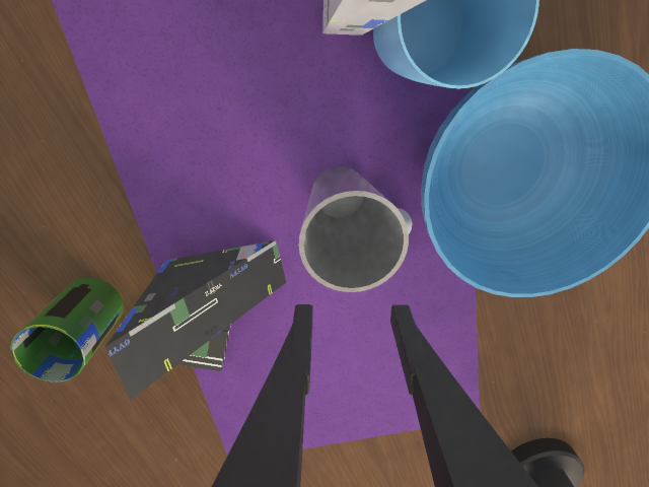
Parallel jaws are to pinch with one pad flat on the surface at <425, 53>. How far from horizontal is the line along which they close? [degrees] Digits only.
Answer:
90
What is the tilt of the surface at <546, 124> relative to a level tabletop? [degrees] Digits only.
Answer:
16
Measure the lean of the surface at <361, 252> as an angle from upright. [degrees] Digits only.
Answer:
5
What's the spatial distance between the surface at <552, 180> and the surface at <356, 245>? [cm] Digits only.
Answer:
17.8
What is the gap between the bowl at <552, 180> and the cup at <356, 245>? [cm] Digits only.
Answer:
2.3
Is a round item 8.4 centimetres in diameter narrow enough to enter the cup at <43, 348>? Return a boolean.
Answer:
false
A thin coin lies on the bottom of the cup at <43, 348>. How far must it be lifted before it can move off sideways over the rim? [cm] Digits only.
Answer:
7.0
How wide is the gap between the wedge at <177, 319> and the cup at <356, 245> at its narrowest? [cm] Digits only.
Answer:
4.5
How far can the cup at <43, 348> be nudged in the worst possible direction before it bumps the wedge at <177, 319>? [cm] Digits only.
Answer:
5.1
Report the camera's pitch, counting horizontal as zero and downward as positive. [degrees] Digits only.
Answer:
67
